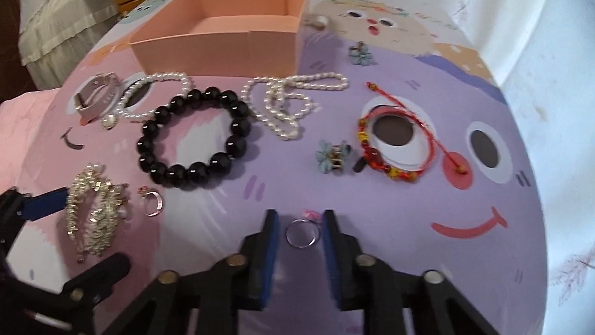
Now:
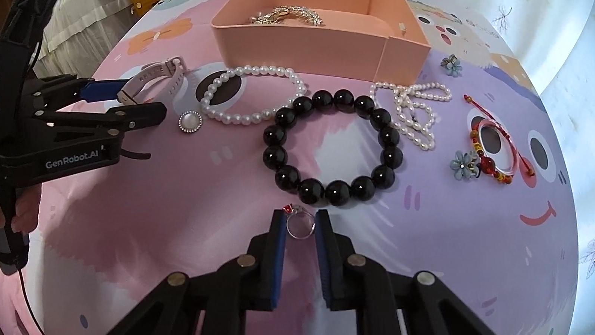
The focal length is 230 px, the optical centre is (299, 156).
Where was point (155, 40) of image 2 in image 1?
[111, 53]
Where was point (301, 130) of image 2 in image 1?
[175, 124]
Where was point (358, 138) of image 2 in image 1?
[217, 130]
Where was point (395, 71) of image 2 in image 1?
[270, 63]
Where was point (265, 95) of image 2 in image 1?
[162, 97]
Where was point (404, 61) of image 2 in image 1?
[274, 52]
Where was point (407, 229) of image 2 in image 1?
[241, 219]
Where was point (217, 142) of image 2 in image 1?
[121, 136]
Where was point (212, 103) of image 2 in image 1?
[127, 105]
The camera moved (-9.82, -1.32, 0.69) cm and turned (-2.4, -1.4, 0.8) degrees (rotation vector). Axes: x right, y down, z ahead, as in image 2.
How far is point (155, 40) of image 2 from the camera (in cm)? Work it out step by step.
Same point in image 1: (111, 53)
Lens distortion: too large to triangulate
Estimated depth ≈ 22.9 cm
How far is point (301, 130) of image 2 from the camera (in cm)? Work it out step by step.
Same point in image 1: (175, 124)
Lens distortion: too large to triangulate
Estimated depth ≈ 15.9 cm
